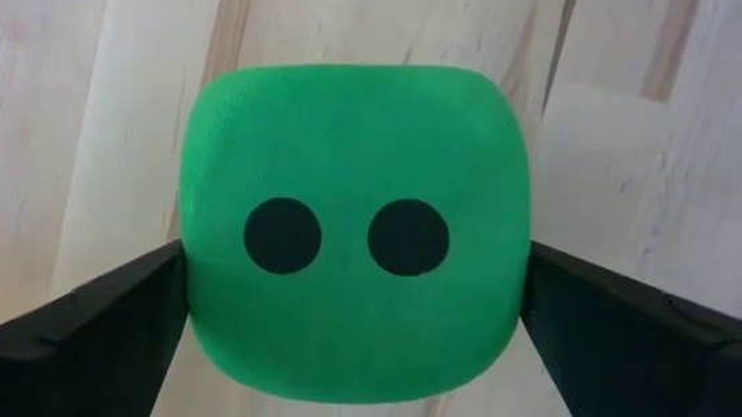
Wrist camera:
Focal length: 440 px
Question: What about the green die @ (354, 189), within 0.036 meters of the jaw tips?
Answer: yes

